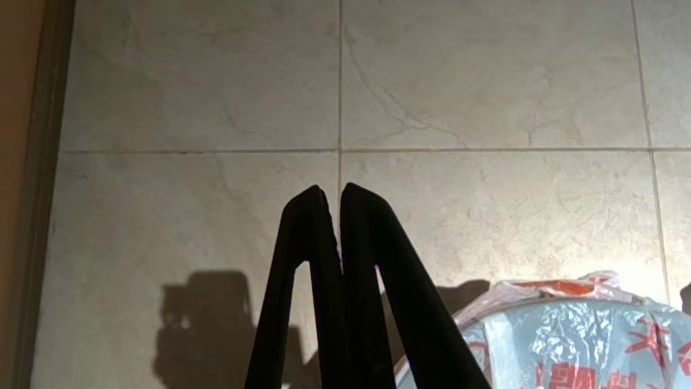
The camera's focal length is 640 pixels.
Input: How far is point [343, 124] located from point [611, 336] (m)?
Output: 0.407 m
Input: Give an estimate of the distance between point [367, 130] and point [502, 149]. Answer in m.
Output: 0.137 m
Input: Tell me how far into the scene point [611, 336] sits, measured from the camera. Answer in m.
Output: 0.335 m
